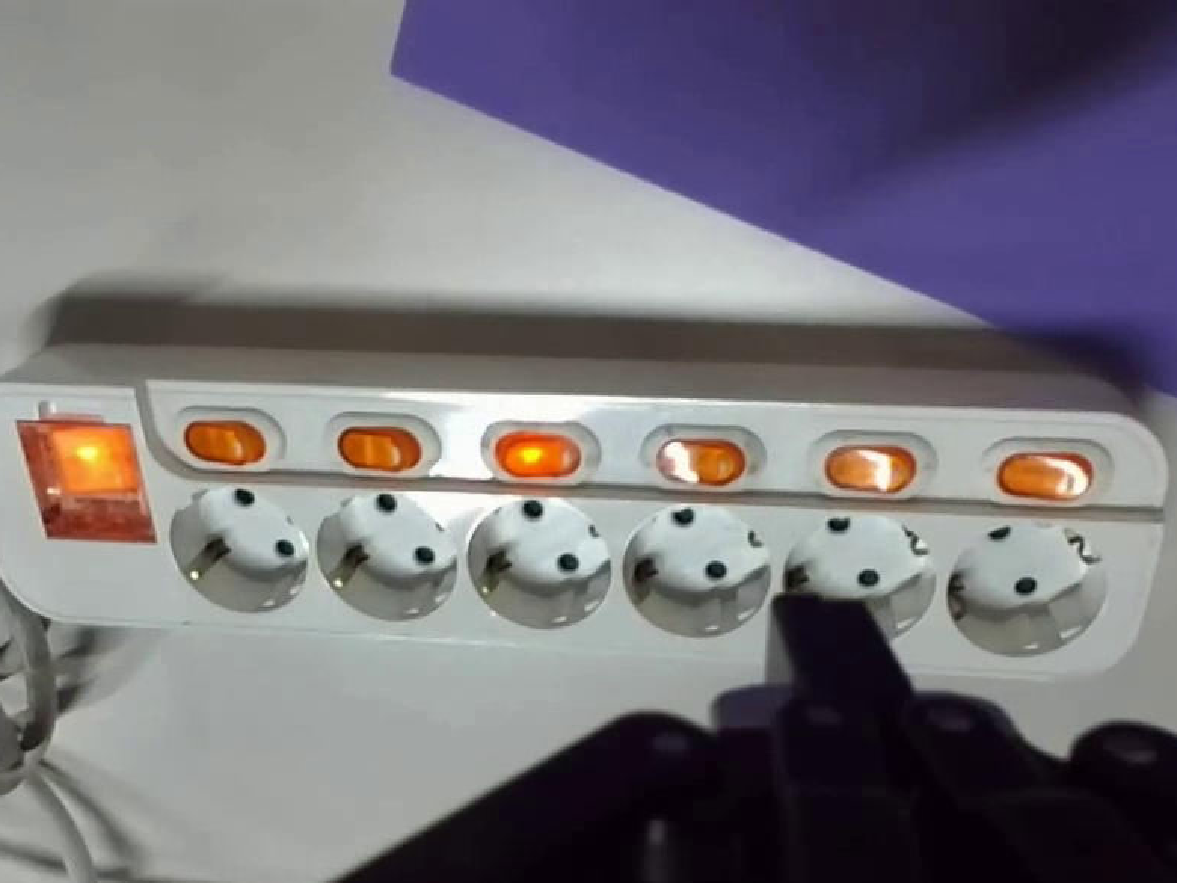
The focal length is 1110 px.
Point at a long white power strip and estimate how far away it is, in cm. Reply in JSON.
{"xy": [622, 633], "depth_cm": 30.6}
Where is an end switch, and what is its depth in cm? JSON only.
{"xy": [225, 439], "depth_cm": 28.5}
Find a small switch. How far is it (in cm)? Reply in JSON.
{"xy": [379, 449], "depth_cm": 28.3}
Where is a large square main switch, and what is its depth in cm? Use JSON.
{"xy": [89, 476], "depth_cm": 29.1}
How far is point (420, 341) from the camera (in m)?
0.311
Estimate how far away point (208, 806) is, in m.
0.397
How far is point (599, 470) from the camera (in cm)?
28.6
